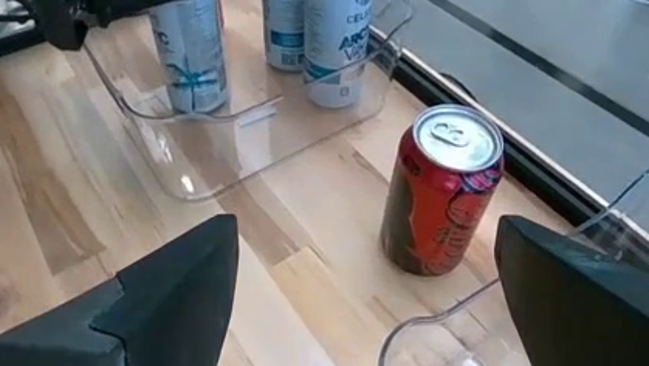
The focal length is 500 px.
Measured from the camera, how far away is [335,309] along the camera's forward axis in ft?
1.191

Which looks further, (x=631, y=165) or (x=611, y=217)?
(x=631, y=165)

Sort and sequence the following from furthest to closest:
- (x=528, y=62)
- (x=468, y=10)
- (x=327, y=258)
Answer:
1. (x=468, y=10)
2. (x=528, y=62)
3. (x=327, y=258)

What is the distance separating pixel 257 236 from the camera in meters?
0.398

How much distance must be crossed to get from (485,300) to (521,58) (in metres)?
1.797

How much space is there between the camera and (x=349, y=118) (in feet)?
1.577

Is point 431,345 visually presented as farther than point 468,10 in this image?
No

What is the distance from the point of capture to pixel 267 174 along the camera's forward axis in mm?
437

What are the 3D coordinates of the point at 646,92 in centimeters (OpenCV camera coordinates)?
(118.6, -33.4, 183.4)

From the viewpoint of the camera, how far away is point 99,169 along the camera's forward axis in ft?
1.422

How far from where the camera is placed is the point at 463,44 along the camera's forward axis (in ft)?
6.541

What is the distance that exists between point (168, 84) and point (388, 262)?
25.4 cm

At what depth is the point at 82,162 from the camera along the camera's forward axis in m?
0.437

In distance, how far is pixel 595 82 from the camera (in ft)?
6.099

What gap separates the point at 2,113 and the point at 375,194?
36.0 centimetres

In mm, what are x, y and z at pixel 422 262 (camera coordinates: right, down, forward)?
(69, 56, 361)

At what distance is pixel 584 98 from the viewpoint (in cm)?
180.5

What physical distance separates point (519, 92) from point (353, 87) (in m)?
1.531

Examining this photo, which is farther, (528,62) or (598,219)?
(528,62)

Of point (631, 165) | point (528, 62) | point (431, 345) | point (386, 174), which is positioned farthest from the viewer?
point (528, 62)

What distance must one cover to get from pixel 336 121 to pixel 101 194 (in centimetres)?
21.7

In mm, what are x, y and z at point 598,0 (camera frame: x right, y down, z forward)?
(1242, -824, 2229)

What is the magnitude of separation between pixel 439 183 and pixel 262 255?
0.155m
